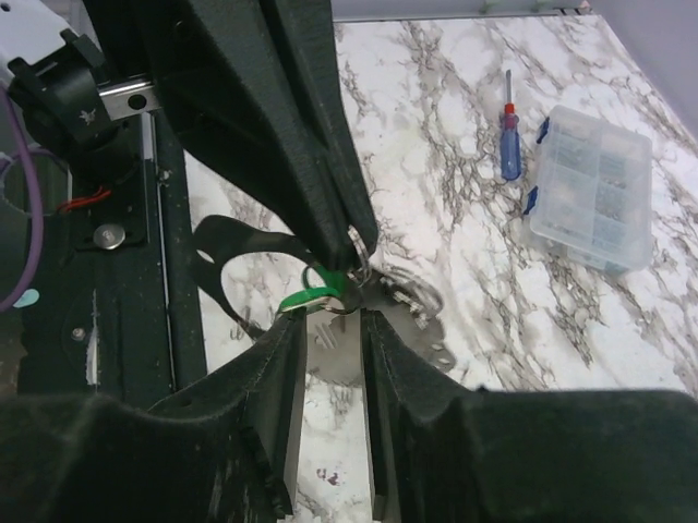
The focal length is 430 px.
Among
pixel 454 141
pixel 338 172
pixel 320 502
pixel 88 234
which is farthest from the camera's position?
pixel 454 141

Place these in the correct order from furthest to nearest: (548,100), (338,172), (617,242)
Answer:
1. (548,100)
2. (617,242)
3. (338,172)

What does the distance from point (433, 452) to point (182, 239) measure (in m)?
0.450

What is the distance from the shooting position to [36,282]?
1.328 ft

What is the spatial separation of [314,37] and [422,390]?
0.092 meters

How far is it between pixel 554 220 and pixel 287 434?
448 mm

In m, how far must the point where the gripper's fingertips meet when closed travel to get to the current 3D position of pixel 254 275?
0.306

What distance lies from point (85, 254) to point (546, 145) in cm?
53.2

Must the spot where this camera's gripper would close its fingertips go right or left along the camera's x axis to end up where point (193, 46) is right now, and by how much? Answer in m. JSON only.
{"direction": "left", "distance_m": 0.042}

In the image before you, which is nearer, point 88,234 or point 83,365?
point 83,365

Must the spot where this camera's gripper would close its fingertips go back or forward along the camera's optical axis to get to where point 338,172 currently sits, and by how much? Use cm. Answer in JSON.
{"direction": "back", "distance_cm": 3.1}

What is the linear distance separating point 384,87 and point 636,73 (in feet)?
1.389

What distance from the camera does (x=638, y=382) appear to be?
44.3cm

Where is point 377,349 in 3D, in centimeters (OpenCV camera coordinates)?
(0.6, 2.1, 10.4)

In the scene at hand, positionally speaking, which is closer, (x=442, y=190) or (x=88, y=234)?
(x=88, y=234)

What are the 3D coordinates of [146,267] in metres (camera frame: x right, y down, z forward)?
(-0.207, 0.003, 0.428)

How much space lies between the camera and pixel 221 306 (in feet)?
1.382

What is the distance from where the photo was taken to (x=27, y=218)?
432mm

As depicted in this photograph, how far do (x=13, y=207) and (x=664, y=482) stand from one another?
1.821ft

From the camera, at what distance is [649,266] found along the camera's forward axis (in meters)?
0.510

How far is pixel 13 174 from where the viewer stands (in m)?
0.452

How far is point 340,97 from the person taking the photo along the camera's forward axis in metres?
0.117

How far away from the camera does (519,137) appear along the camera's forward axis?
1.885 feet

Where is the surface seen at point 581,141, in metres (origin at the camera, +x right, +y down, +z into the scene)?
(0.287, -0.155, 0.529)

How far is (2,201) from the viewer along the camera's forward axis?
1.432ft

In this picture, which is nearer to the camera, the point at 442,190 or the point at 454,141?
the point at 442,190

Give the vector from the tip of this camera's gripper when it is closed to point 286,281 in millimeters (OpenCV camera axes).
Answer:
(-62, -2, 292)
